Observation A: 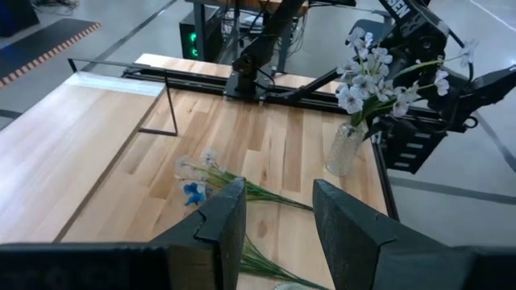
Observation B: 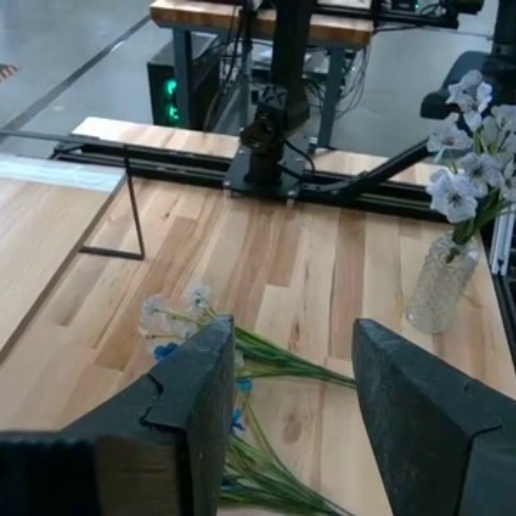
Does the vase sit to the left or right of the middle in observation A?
right

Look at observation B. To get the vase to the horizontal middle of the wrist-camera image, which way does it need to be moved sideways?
left

